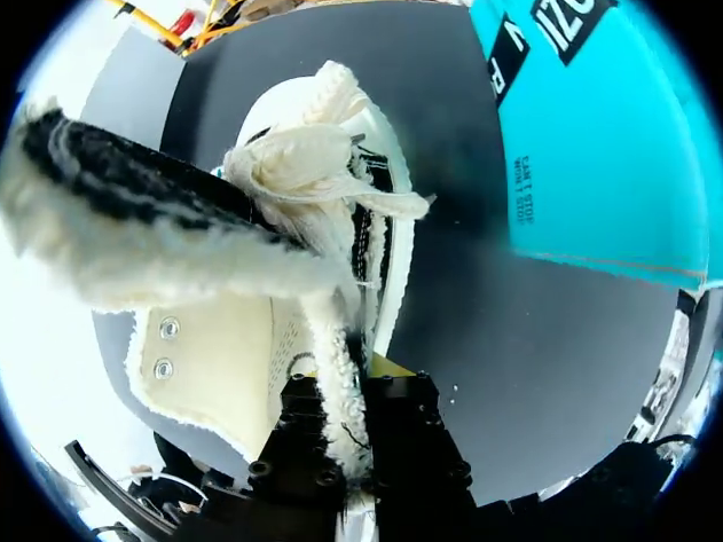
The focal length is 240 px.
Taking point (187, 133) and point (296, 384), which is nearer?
point (296, 384)

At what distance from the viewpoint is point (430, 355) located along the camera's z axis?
0.18m

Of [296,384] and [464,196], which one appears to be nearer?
[296,384]

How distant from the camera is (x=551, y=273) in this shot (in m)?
0.16

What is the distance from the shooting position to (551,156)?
0.09 metres

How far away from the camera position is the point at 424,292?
0.18m

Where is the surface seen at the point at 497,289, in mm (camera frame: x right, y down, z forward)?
(107, 15, 168)

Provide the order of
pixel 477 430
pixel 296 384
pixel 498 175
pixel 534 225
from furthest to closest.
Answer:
pixel 477 430 > pixel 498 175 > pixel 534 225 > pixel 296 384

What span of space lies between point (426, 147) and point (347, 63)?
0.375 feet

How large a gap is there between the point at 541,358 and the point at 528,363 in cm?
1.5

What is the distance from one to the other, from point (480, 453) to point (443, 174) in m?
0.28

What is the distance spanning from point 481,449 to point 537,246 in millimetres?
221

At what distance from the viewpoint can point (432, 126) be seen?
160 mm

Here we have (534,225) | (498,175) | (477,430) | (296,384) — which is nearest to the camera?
(296,384)

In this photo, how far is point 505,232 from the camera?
0.16 metres

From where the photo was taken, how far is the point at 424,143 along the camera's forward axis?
163 mm

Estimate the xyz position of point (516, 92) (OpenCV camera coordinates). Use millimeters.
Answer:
(110, -126, 109)

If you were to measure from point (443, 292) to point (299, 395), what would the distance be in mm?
130

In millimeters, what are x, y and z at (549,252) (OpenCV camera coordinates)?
(105, -10, 105)

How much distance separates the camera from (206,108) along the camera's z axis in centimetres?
18.5

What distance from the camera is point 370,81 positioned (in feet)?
0.53

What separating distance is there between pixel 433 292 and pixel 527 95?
0.526 ft
